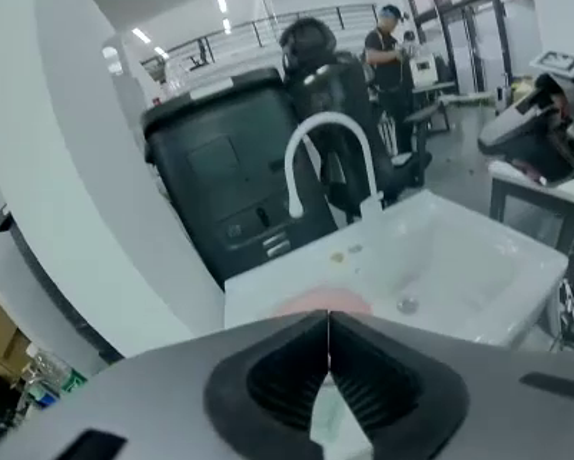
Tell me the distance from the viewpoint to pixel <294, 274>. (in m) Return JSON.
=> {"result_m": 0.579}
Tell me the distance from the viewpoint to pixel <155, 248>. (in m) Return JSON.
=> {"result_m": 0.419}
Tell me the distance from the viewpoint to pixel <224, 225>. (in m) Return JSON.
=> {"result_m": 0.777}
